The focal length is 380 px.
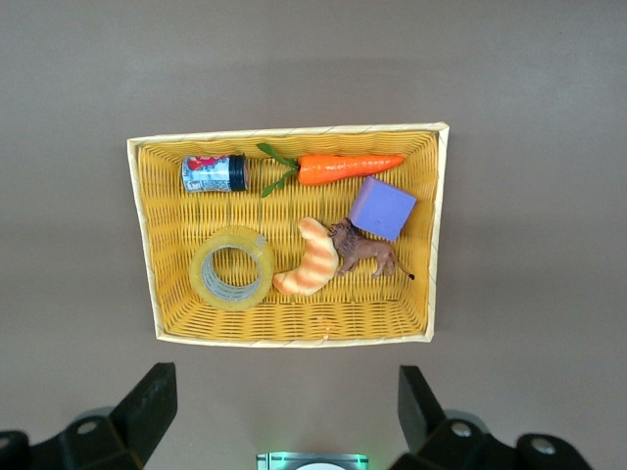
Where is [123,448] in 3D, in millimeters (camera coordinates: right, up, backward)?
(-53, -58, -103)

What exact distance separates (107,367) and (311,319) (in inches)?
13.81

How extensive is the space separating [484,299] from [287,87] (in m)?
0.422

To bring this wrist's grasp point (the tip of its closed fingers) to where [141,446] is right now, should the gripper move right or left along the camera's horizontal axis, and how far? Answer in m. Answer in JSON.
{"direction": "left", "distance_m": 0.045}

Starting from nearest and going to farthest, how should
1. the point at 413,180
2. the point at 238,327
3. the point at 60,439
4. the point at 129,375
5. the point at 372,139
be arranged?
the point at 60,439 < the point at 372,139 < the point at 413,180 < the point at 238,327 < the point at 129,375

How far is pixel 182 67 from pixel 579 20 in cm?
51.6

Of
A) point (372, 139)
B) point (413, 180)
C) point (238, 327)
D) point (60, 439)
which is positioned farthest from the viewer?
point (238, 327)

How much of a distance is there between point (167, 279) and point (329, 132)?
307 millimetres

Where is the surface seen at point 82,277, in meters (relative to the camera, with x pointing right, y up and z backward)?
(-0.357, -0.063, -0.576)

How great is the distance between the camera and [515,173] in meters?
0.528

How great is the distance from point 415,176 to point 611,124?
0.278 meters

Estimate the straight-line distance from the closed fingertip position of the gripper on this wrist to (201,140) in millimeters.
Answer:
372

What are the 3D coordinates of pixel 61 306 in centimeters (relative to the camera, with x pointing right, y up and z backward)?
(-39.9, -11.1, -58.9)

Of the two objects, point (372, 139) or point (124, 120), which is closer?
point (372, 139)

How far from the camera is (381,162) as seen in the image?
505mm

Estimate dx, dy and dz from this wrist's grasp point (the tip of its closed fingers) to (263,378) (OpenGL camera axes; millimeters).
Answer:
(-75, -171, -451)

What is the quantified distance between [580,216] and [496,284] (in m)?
0.151

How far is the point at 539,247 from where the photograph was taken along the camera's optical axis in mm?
553

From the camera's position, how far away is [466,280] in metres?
0.567

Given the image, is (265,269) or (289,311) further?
(289,311)

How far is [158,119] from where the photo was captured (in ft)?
1.697

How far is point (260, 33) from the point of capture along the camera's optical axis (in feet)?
1.605

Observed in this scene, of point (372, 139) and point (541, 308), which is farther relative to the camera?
point (541, 308)

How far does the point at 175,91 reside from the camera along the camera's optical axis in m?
0.508

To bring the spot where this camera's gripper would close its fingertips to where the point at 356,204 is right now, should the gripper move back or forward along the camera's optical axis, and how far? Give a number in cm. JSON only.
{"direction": "forward", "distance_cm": 34.0}

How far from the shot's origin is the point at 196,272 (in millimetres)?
511

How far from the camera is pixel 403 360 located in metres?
0.603
